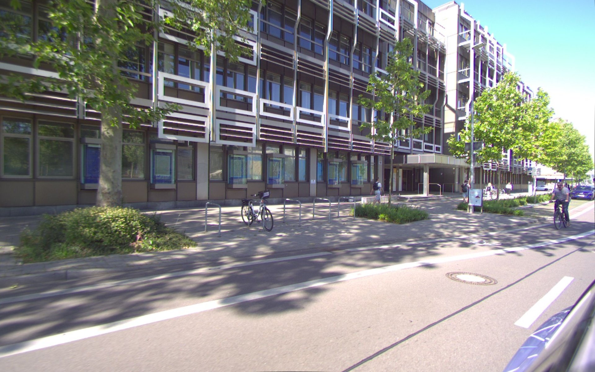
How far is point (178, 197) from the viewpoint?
1422 centimetres

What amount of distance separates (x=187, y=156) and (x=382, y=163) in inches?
605

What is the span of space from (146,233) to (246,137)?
396 inches

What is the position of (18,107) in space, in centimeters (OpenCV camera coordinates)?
(-884, -233, 990)

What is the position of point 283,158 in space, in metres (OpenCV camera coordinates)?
(-0.59, -1.37, 18.28)

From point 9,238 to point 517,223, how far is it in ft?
54.6

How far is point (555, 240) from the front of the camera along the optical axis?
29.0ft

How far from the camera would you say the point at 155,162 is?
44.7 ft

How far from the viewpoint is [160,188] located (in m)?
13.6

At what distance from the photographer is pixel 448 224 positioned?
1184 cm

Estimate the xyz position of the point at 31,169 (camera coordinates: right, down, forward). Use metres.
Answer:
(-9.35, -0.45, 10.96)

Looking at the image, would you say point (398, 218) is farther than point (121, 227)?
Yes

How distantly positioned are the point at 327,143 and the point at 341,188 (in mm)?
3290

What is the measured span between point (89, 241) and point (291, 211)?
842 centimetres

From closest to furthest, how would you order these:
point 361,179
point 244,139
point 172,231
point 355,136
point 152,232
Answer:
point 152,232
point 172,231
point 244,139
point 355,136
point 361,179

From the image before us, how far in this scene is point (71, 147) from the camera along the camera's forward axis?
11.7 metres

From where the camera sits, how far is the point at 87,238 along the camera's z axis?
6407 millimetres

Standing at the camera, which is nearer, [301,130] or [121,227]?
[121,227]

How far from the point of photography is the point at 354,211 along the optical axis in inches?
549

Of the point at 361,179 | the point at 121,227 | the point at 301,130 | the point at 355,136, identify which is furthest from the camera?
the point at 361,179

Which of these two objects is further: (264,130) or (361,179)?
(361,179)

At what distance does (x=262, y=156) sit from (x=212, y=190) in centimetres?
370

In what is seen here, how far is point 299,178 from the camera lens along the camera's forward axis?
1904 centimetres
